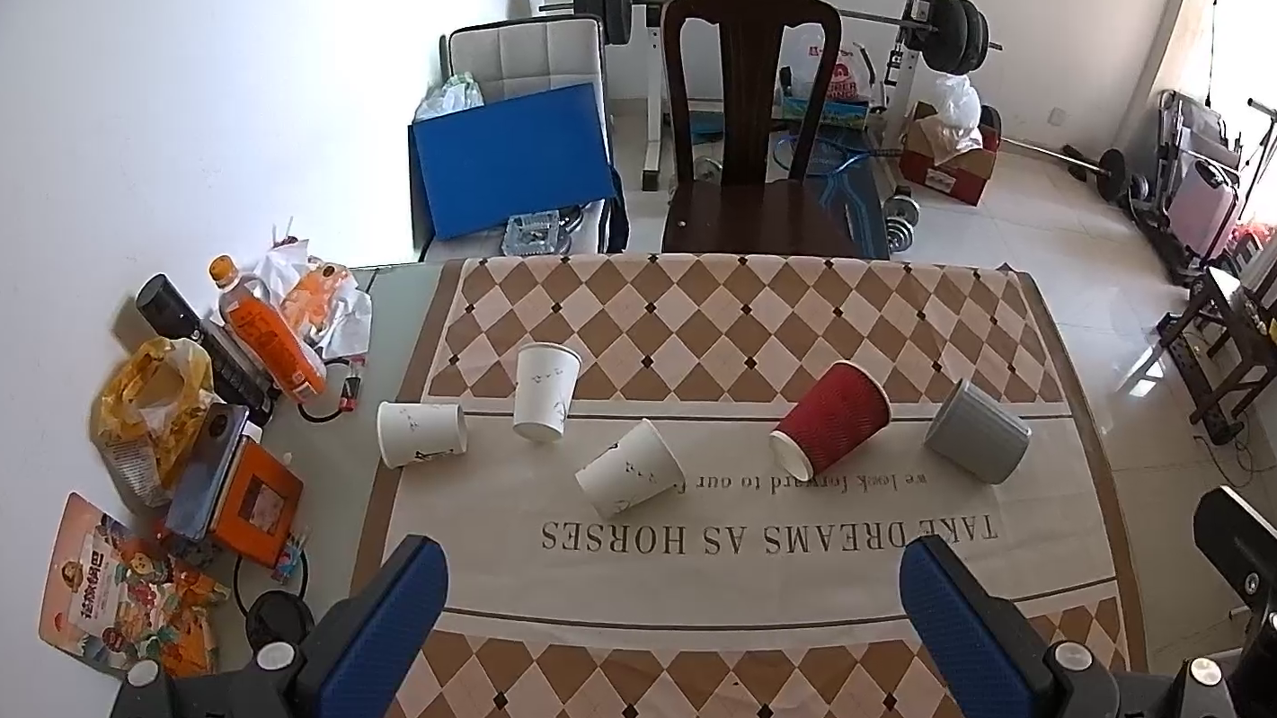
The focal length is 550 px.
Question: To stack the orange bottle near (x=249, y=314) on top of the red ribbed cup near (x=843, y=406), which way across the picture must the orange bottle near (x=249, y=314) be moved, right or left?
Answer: right

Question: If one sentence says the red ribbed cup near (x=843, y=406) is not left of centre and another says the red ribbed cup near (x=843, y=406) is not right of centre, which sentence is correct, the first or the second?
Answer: the first

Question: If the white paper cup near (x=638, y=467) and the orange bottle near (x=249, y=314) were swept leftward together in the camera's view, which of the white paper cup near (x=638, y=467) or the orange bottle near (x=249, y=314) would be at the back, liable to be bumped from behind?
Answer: the white paper cup

